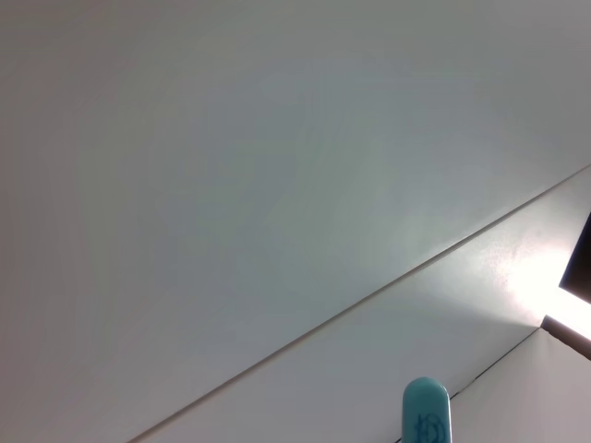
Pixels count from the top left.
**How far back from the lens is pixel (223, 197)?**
approximately 15.7 in

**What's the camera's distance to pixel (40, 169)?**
approximately 12.2 in

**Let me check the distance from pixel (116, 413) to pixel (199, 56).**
approximately 11.0 in

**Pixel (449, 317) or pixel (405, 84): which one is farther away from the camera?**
pixel (449, 317)

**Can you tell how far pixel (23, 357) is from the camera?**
approximately 14.3 in

